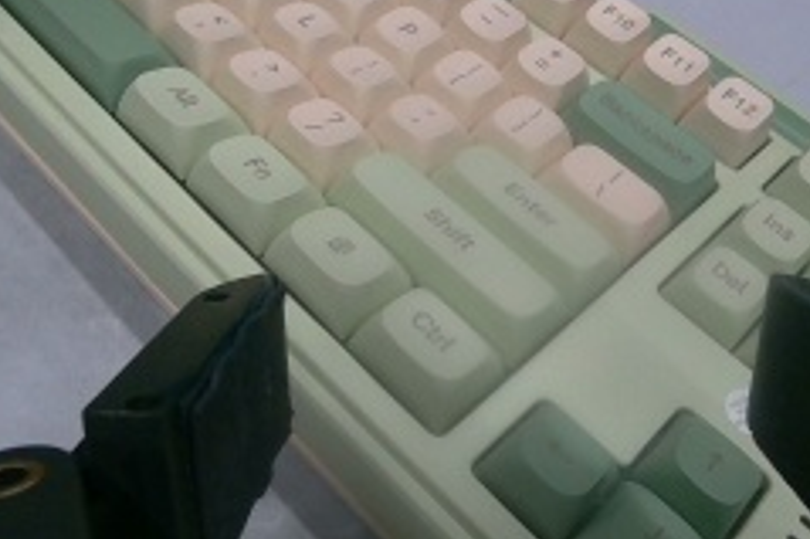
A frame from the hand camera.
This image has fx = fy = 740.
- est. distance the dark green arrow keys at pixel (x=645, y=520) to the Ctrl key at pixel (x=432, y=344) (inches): 2
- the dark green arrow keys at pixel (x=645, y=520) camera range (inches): 5
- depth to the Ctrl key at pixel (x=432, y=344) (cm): 13
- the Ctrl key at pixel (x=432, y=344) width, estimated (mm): 22
